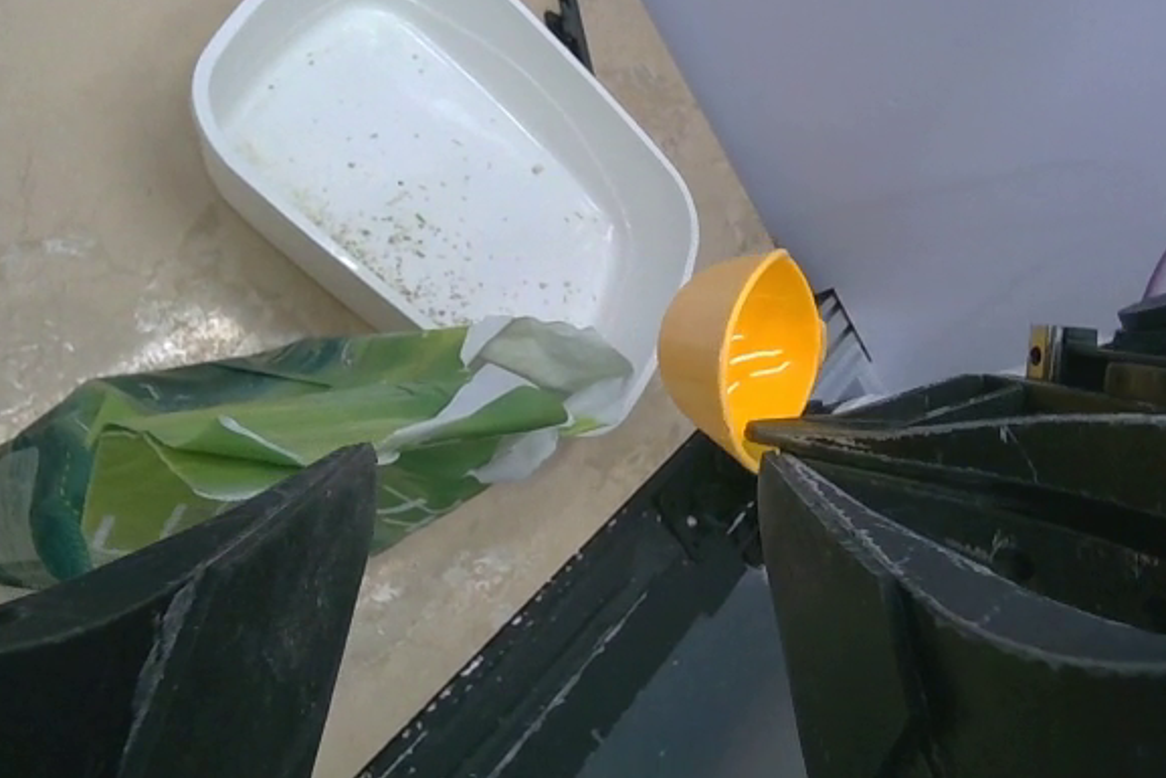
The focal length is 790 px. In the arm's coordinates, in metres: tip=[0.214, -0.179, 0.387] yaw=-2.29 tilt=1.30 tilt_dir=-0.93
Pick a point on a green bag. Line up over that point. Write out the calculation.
Green bag: pixel (463, 411)
Going straight down, the gripper lands at: (162, 582)
Gap right in the image: about 0.014 m
Gap up in the image: about 0.028 m
Image right, in the arm's axes = (cos(yaw), sin(yaw)) = (cos(-2.29), sin(-2.29)) = (-0.659, -0.752)
Image up, in the arm's axes = (-sin(yaw), cos(yaw)) = (0.752, -0.659)
Move = gap right * image right + gap up * image up = 0.014 * (-0.659, -0.752) + 0.028 * (0.752, -0.659) = (0.012, -0.029) m
Goal = tip + move = (0.214, -0.179) + (0.012, -0.029) = (0.226, -0.208) m
Length of the move = sqrt(0.012^2 + (-0.029)^2) = 0.031 m
Lined up before the move (within 0.02 m)? 0.031 >= 0.02, so no
